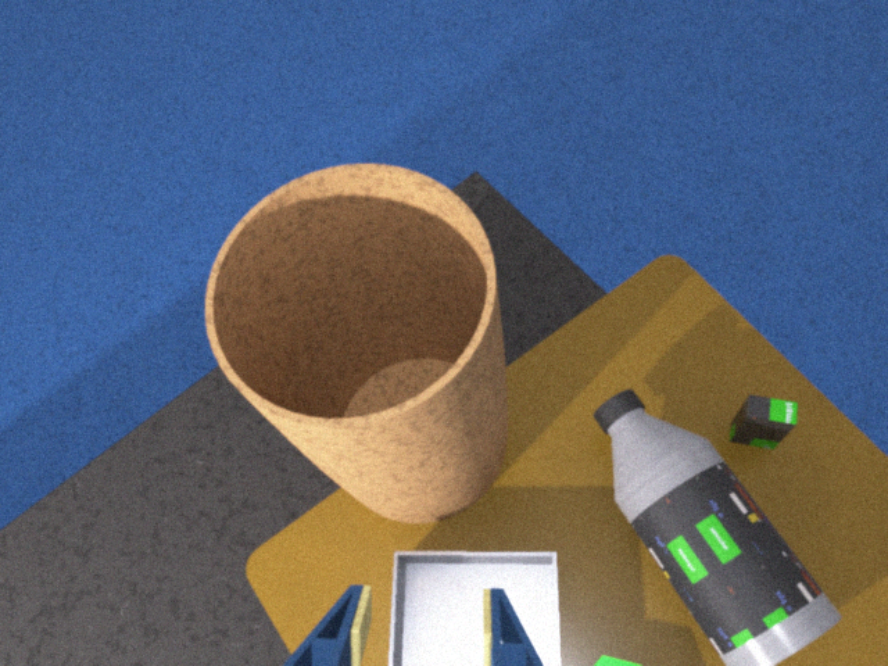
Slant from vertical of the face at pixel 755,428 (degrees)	0
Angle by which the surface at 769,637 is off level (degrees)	23
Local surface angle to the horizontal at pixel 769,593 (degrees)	1
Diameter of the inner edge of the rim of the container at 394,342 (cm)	12.0
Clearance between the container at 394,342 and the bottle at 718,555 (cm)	5.3
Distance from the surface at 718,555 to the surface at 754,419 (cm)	8.8
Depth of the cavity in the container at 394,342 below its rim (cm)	21.7
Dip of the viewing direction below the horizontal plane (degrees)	65
